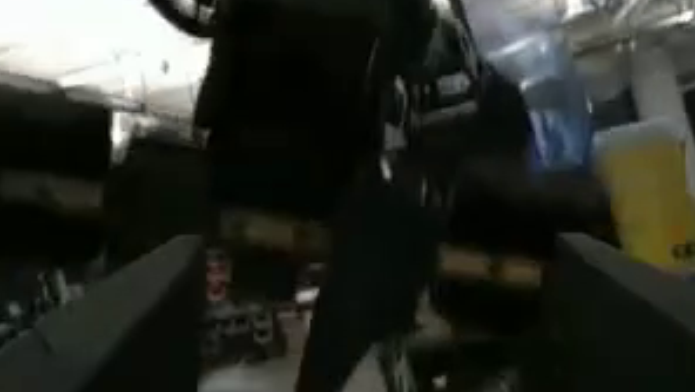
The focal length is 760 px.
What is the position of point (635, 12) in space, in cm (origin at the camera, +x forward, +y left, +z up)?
(515.8, -195.3, 125.0)

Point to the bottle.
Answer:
(527, 73)

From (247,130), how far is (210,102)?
0.01m

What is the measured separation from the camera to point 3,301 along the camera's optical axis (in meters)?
4.02

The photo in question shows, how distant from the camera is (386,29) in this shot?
0.688ft

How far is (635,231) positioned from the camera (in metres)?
1.06

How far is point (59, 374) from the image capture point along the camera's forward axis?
0.07 meters

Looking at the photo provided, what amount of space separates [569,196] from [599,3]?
17.667ft

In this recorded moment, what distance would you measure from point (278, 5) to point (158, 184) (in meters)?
0.06

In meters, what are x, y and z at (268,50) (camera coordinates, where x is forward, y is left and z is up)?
(0.209, 0.022, 0.041)

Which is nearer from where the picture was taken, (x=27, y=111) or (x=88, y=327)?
(x=88, y=327)

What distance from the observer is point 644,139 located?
3.423 ft

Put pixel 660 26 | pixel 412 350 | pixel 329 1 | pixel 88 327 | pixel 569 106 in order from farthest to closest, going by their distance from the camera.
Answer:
1. pixel 660 26
2. pixel 569 106
3. pixel 412 350
4. pixel 329 1
5. pixel 88 327

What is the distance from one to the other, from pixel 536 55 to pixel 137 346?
1295 mm

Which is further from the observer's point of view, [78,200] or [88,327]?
[78,200]

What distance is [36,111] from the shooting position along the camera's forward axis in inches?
8.35

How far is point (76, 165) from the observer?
218mm

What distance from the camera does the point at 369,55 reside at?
0.21 meters
